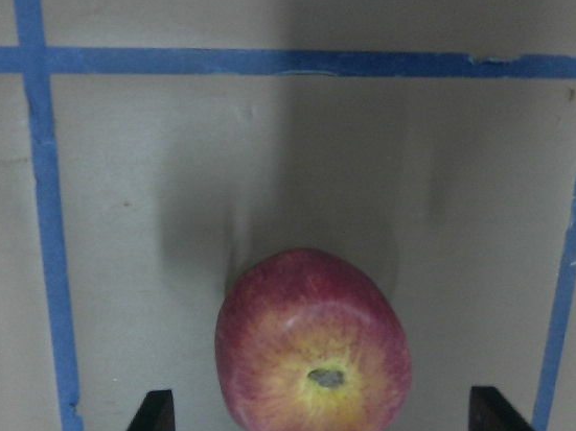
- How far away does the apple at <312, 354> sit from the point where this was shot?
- 16.3 cm
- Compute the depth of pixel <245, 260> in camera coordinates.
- 21.7 cm
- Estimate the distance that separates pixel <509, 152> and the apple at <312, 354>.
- 13.0 cm
